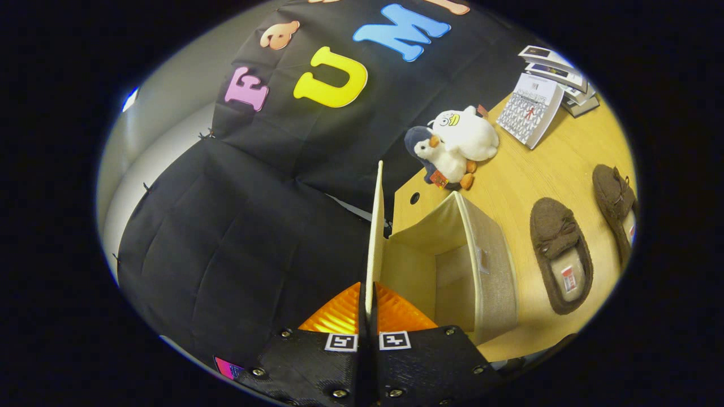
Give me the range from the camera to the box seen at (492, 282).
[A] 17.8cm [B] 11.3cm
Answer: [A]
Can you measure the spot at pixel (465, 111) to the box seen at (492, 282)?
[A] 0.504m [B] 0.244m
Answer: [A]
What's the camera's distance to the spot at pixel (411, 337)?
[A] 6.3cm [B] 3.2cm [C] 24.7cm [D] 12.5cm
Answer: [A]
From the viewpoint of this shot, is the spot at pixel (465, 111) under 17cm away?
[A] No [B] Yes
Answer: [A]
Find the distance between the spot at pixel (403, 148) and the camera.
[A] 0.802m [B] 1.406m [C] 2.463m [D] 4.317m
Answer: [A]
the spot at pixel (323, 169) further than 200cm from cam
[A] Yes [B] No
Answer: [B]
